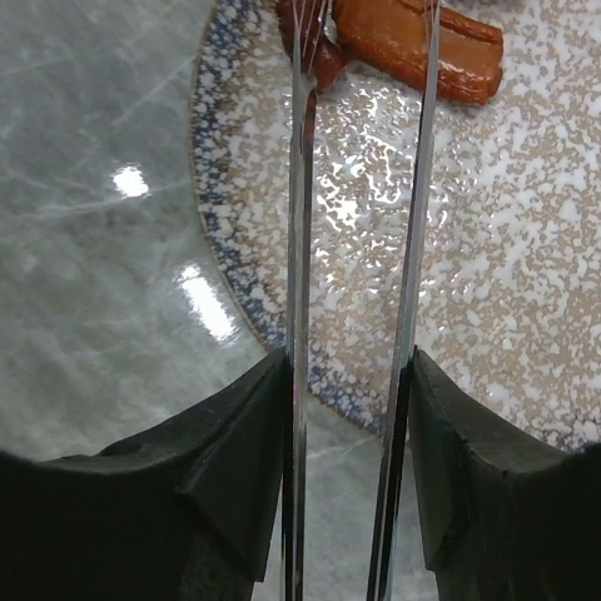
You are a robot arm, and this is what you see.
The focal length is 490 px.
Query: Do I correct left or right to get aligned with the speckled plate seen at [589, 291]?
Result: right
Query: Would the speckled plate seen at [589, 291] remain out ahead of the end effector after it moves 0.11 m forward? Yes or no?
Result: No
